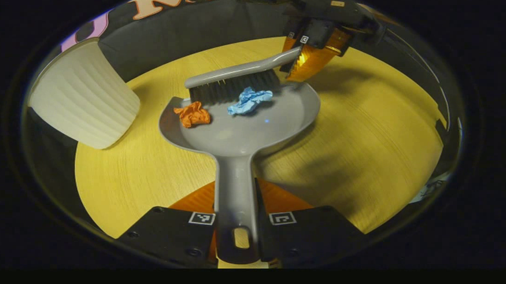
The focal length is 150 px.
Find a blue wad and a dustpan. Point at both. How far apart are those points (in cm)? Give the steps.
Blue wad: pixel (249, 101), depth ≈ 20.4 cm
Dustpan: pixel (242, 122), depth ≈ 21.2 cm
Difference across the image ≈ 3.6 cm
Depth difference = 21.2 − 20.4 = 0.8 cm
Straight-line distance = √(difference across the image² + depth difference²) = √(3.6² + 0.8²) = 3.7 cm
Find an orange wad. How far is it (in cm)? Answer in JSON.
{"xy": [192, 114], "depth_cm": 21.5}
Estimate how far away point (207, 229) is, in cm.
6.1
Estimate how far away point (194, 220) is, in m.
0.068
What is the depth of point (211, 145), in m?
0.195
